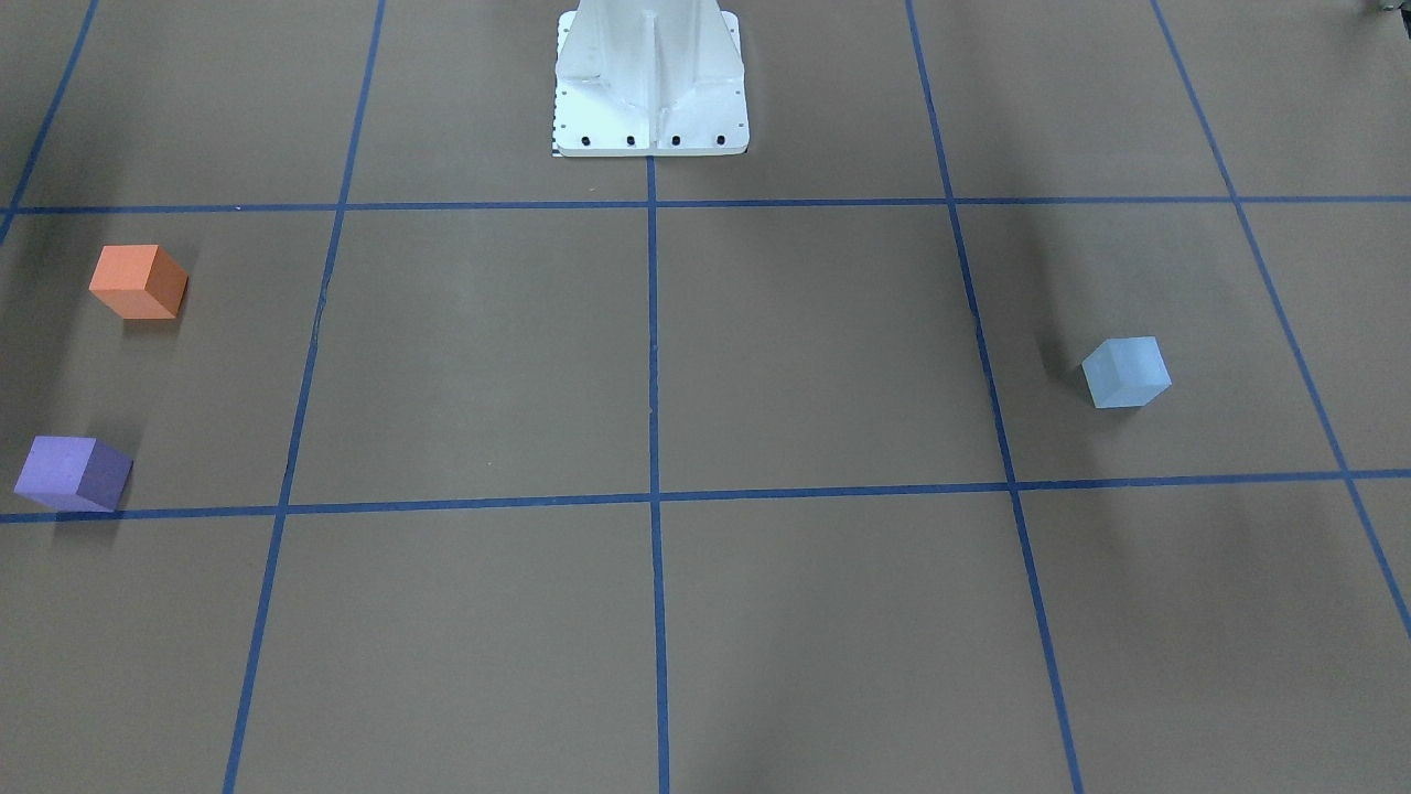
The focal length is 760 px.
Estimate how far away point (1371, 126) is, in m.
1.13
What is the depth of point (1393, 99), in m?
1.14
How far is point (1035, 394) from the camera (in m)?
0.91
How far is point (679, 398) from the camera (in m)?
0.88
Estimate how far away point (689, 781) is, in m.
0.72
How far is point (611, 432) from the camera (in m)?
0.86
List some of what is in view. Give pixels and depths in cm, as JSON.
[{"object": "purple foam block", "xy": [61, 473], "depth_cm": 75.0}]
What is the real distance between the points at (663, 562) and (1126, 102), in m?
0.95
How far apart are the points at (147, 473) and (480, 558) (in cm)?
37.3
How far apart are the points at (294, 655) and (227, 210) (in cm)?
57.4
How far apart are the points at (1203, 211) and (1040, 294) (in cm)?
29.0
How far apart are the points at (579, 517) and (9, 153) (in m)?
0.89
